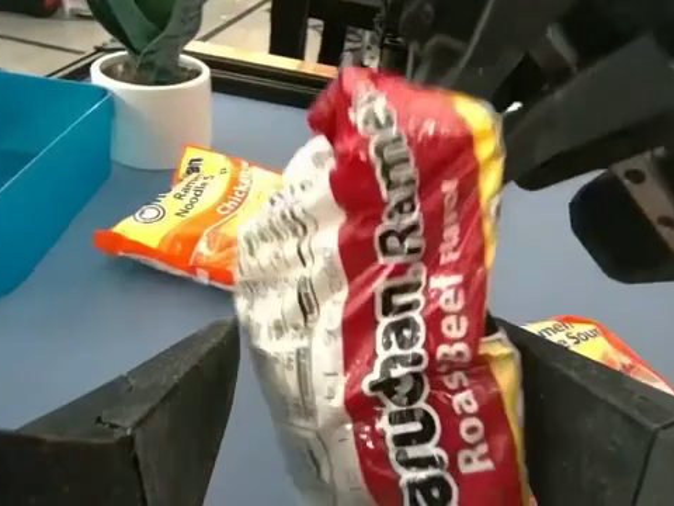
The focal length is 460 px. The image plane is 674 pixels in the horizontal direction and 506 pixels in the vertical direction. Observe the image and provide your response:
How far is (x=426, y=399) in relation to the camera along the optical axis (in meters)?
0.076

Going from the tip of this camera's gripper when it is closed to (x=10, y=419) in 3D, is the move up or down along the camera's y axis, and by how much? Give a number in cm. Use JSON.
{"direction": "down", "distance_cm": 5.9}

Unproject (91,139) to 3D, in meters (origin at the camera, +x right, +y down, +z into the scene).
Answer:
(-0.178, -0.082, 0.323)

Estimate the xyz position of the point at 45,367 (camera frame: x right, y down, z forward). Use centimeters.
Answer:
(-15.3, 6.0, 23.0)

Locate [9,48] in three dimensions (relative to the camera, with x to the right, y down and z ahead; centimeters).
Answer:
(-204.9, -127.7, 274.8)

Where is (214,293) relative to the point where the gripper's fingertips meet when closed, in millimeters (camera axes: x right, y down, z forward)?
(-85, 6, 180)

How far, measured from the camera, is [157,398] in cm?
6.5

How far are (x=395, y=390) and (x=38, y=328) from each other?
24.7cm

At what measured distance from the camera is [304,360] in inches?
3.29

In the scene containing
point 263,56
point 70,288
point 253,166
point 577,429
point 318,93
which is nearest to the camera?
point 577,429

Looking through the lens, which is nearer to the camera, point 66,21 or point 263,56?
point 263,56

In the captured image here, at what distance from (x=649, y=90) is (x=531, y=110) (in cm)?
3.0

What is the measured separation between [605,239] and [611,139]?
0.184ft

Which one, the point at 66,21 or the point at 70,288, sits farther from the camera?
the point at 66,21

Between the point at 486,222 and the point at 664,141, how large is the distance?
0.080m

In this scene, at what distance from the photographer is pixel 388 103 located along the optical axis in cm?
8.3

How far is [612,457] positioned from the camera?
2.59 inches

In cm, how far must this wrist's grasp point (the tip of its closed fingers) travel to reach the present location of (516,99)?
10.2

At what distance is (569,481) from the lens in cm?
7.6

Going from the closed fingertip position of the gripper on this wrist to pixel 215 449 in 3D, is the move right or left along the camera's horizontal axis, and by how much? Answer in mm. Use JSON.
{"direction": "left", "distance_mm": 30}

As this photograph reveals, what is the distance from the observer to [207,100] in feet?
1.302

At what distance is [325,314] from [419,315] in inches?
0.67

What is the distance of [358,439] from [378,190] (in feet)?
0.142

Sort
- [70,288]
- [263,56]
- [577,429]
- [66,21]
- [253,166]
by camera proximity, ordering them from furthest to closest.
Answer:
[66,21] > [263,56] > [253,166] > [70,288] > [577,429]

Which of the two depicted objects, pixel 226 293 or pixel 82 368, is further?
pixel 226 293

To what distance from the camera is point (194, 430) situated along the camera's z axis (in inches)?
3.00

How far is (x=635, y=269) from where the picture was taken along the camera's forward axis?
16.9 centimetres
